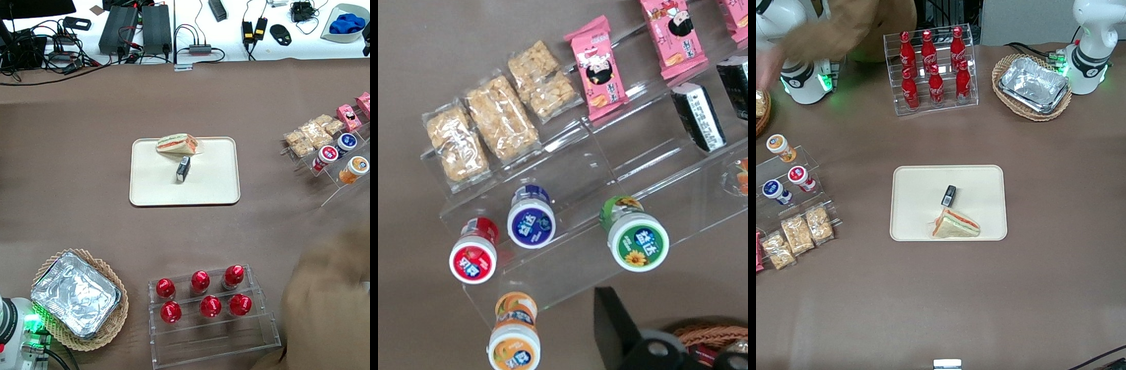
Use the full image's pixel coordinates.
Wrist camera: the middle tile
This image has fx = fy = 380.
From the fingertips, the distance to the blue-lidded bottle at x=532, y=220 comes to 11 in.
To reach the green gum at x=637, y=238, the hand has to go right.
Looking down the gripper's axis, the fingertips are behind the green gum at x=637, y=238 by 8 in.
